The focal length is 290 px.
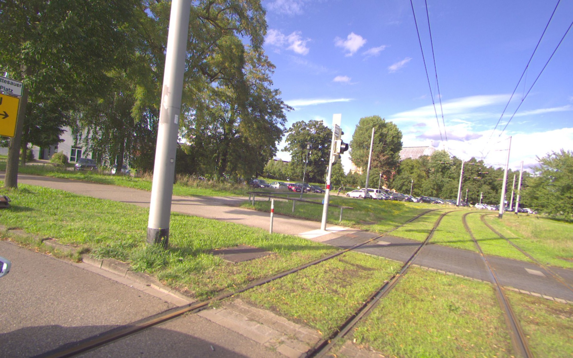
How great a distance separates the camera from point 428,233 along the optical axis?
12.9 meters

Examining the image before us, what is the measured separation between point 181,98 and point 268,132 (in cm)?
2435

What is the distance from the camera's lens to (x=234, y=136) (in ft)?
80.4

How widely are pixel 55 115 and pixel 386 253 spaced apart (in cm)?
2138

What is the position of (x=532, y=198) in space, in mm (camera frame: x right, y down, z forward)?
(32821, 1438, 39472)

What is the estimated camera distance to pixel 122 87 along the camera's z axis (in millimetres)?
9671

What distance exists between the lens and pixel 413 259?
7.31m

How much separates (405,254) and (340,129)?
14.6ft

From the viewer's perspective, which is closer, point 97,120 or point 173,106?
point 173,106

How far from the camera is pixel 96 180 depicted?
1621 cm

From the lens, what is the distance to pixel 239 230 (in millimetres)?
7522

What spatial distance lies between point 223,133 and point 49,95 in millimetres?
17156

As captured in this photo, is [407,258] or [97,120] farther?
[97,120]

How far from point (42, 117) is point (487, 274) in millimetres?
24668

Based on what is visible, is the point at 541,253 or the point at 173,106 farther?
the point at 541,253

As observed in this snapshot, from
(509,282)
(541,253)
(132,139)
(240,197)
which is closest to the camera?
(509,282)

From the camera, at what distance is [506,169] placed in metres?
32.0

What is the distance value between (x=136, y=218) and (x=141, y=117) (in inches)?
683

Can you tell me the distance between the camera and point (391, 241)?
383 inches

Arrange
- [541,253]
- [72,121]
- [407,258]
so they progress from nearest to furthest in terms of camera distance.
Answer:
[407,258], [541,253], [72,121]

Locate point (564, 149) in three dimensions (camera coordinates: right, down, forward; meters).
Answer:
(33.97, -4.50, 36.16)

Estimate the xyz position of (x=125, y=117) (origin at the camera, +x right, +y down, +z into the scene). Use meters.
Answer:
(-13.09, -5.36, 23.72)

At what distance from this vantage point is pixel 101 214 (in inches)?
298
